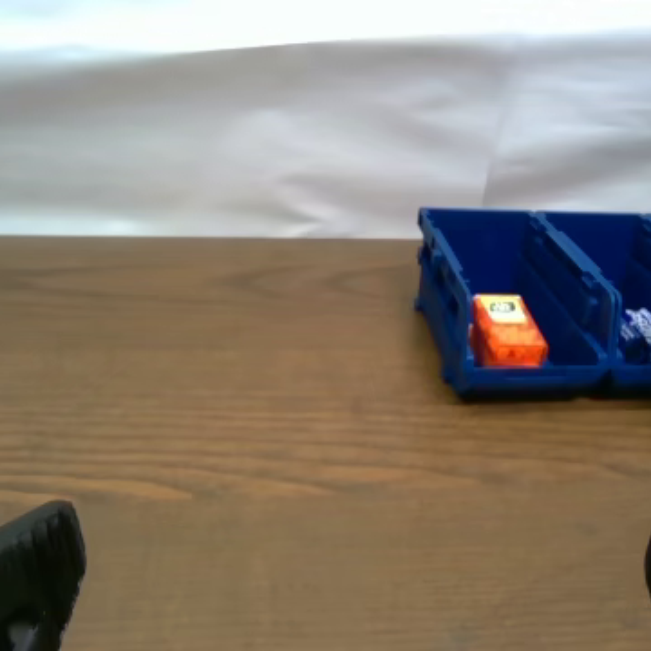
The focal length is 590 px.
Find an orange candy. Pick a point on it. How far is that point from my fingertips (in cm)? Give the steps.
Where the fingertips would meet: pixel (354, 544), depth ≈ 9.6 cm
Orange candy: pixel (507, 342), depth ≈ 38.9 cm
Forward = object depth - fingertip depth = 38.9 - 9.6 = 29.3 cm
Right of the fingertips ≈ 10.3 cm
Down from the fingertips ≈ -2.5 cm
Straight-line distance = √(forward² + right² + down²) = √(29.3² + 10.3² + (-2.5)²) = 31.2 cm
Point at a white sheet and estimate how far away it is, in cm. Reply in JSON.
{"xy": [283, 118], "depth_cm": 55.5}
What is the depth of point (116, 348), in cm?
43.6
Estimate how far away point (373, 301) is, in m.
0.518
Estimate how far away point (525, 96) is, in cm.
55.9
